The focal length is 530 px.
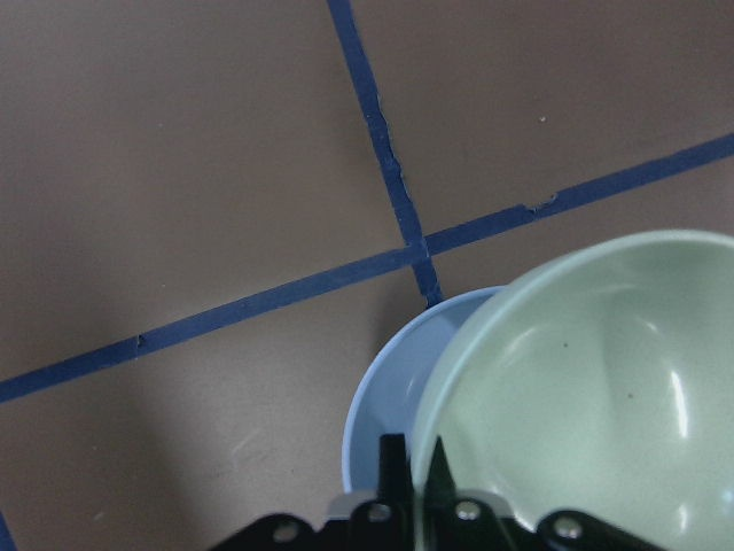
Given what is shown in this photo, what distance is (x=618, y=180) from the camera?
25.2 centimetres

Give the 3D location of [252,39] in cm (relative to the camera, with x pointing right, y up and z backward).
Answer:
(-5.3, 10.7, -24.2)

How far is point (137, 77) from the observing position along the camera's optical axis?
0.243m

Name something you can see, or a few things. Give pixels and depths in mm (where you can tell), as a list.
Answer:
- green bowl [596, 389]: 176 mm
- blue bowl [384, 425]

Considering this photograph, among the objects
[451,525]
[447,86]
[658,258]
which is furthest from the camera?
[447,86]

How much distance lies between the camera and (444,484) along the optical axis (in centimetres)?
12.7

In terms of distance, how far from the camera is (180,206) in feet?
0.816

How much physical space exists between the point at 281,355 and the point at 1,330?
0.437 feet

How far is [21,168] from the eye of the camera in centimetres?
24.5

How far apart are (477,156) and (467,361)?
122 millimetres

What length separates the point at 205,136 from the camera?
0.246m

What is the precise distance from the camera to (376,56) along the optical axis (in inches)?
9.62

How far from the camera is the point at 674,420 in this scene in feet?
0.580

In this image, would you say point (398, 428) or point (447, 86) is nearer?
point (398, 428)

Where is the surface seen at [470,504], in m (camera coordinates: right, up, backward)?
(0.022, -0.049, -0.114)

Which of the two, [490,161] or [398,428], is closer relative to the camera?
[398,428]

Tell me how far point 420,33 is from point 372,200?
3.09 inches

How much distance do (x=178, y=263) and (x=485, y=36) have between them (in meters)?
0.177
